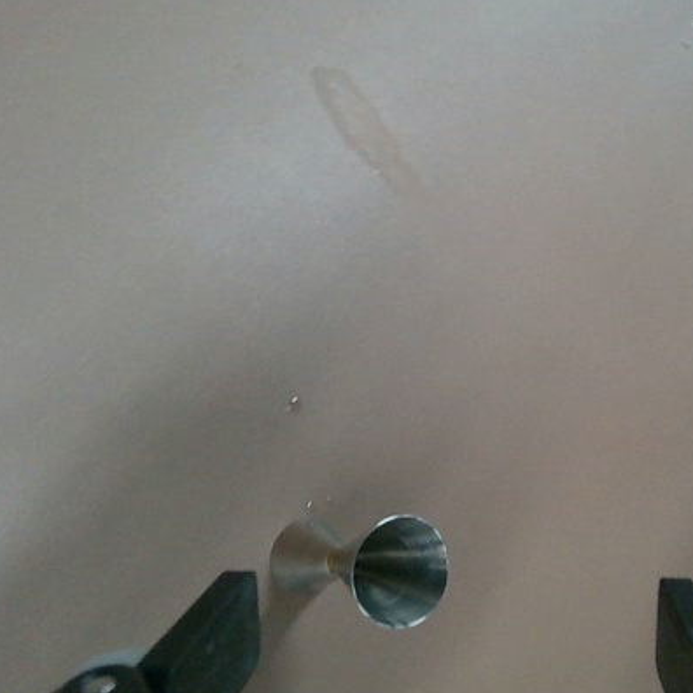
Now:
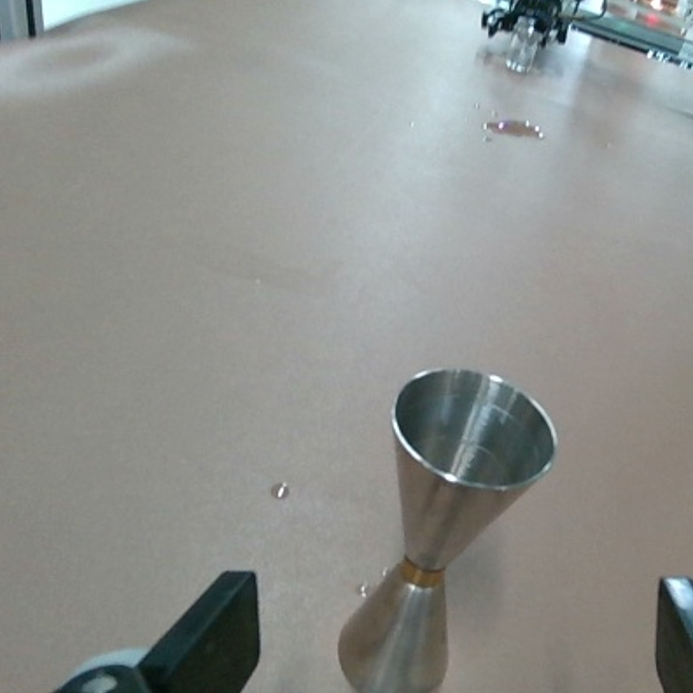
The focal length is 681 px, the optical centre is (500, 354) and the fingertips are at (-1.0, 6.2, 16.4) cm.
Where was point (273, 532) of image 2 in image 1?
[274, 442]
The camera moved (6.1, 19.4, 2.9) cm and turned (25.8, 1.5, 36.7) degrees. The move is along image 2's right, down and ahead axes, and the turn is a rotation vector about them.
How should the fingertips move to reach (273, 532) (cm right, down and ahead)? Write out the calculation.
In image 1: (274, 442)
Lens distortion: small
Without the rotation = (274, 442) rotated by (-25.8, -1.5, -36.7) degrees = (433, 946)
Parallax in y = 946 − 532 = 414 px
Pixels from centre = 946 − 354 = 592 px
Depth = (focal length × move down − pixels from centre × move ahead) ÷ parallax = (681 × 19.4 − 592 × 2.9) ÷ 414 = (13211.4 − 1716.8) ÷ 414 = 11494.6 ÷ 414 = 27.8 cm
Right of the camera = (x − centre x) × depth ÷ focal length = (273 − 500) × 27.8 ÷ 681 = -9.3 cm
Down from the camera = (y − centre y) × depth ÷ focal length = (532 − 354) × 27.8 ÷ 681 = 7.3 cm
Offset = (right, down, depth) − fingertips = (-9.3, 7.3, 27.8) − (-1.0, 6.2, 16.4) = (-8.3, 1.1, 11.4) cm
Is that point where the fingertips would close? no
